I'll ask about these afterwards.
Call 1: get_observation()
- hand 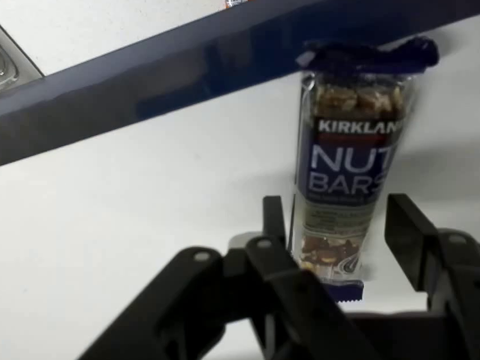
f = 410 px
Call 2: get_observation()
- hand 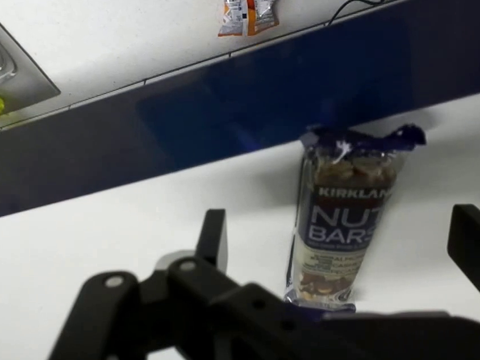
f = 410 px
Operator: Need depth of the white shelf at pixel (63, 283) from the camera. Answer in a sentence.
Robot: From the viewpoint of this photo, the white shelf at pixel (63, 283) is 25.0 centimeters away.
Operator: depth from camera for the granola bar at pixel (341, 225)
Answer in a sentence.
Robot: The granola bar at pixel (341, 225) appears at a camera distance of 17.2 centimeters.
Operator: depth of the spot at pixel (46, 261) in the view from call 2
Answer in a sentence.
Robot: The depth of the spot at pixel (46, 261) in the view from call 2 is 23.2 centimeters.
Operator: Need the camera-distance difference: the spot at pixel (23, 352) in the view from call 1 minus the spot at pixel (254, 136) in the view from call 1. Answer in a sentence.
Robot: The range offset of the spot at pixel (23, 352) in the view from call 1 beyond the spot at pixel (254, 136) in the view from call 1 is 17.3 centimeters.
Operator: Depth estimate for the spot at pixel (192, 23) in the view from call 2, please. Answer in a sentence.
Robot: The spot at pixel (192, 23) in the view from call 2 is at a depth of 82.4 centimeters.
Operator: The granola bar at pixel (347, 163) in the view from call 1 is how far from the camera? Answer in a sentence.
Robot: Looking through the camera, the granola bar at pixel (347, 163) in the view from call 1 is about 15.1 centimeters away.
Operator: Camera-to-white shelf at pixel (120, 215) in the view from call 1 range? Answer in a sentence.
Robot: The scene depth at the white shelf at pixel (120, 215) in the view from call 1 is 20.4 centimeters.
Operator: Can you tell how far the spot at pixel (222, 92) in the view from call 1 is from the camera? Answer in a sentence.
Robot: The distance between the lens and the spot at pixel (222, 92) in the view from call 1 is 15.3 centimeters.
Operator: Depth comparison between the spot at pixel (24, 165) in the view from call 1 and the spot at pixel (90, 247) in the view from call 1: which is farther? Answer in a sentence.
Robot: Comparing the spot at pixel (90, 247) in the view from call 1 and the spot at pixel (24, 165) in the view from call 1, the more distant object is the spot at pixel (90, 247) in the view from call 1.
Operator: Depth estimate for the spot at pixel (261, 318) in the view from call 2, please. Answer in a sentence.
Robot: From where the picture was taken, the spot at pixel (261, 318) in the view from call 2 is about 8.6 centimeters away.
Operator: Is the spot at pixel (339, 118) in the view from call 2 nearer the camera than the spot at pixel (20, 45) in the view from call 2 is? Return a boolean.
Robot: true
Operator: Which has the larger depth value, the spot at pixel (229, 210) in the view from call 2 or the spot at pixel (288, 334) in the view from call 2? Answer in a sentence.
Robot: Between the spot at pixel (229, 210) in the view from call 2 and the spot at pixel (288, 334) in the view from call 2, the object deeper in the scene is the spot at pixel (229, 210) in the view from call 2.
